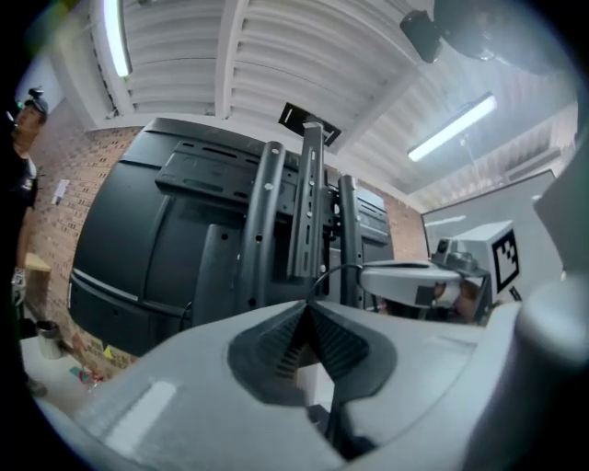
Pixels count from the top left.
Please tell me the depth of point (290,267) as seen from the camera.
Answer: Roughly 250 millimetres.
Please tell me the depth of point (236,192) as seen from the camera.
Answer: Roughly 243 millimetres.
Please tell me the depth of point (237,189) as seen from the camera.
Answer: Roughly 244 millimetres.
